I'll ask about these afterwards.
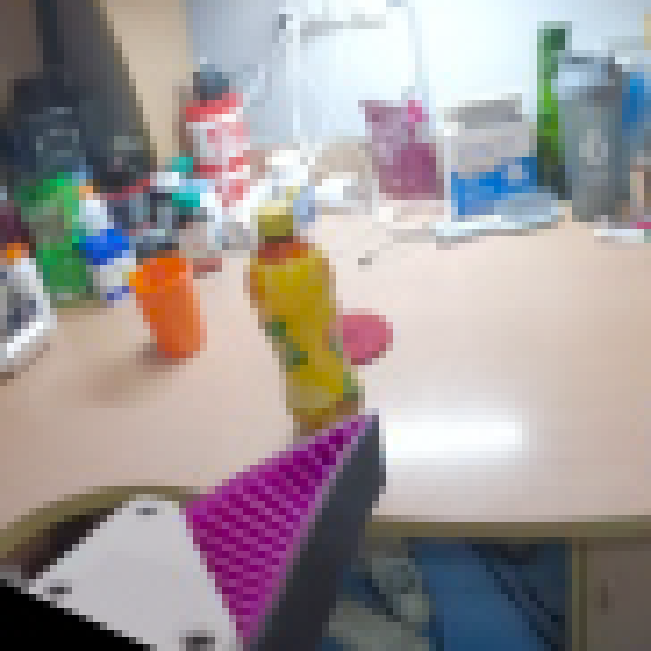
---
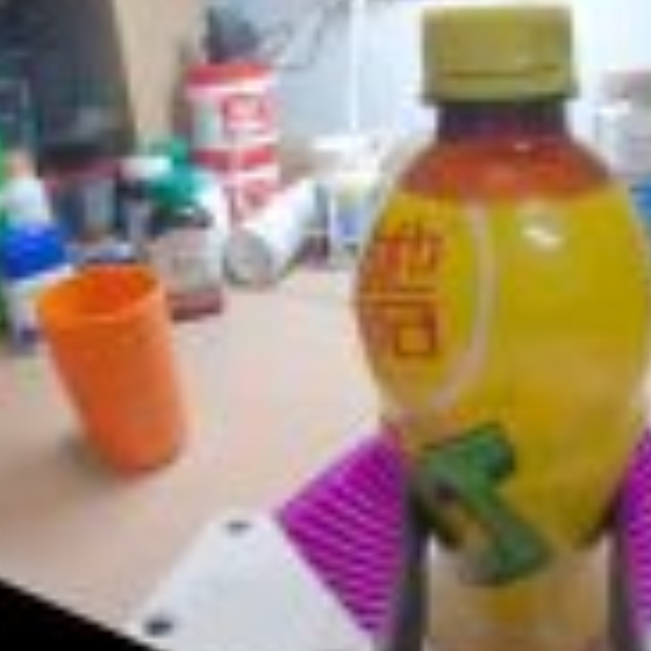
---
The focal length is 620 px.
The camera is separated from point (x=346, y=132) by 767 mm.
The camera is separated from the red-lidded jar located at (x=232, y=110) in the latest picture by 608 mm.
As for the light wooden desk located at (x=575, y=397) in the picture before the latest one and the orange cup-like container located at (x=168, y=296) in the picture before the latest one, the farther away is the orange cup-like container.
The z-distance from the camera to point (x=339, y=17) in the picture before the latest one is 953 mm.
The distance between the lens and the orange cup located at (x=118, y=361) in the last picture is 295 mm.
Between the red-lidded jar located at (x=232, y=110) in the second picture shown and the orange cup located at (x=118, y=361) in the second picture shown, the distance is 389 mm.
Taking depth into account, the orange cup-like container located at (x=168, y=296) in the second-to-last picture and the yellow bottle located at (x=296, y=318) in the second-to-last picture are 229 mm apart.
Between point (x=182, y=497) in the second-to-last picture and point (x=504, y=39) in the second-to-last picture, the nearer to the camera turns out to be point (x=182, y=497) in the second-to-last picture.
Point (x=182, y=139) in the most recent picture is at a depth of 686 mm.
